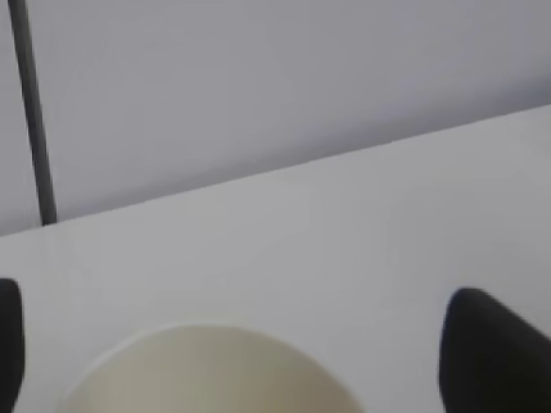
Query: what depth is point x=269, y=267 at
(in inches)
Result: 12.2 in or so.
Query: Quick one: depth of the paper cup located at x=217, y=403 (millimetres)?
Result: The depth is 176 mm.
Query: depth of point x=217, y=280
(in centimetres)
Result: Close to 30.1 cm.
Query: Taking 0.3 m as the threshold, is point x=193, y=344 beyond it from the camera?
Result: No
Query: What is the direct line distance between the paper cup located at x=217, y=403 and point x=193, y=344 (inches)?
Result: 0.8 in or so.
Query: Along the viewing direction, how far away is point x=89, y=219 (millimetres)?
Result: Its depth is about 336 mm.
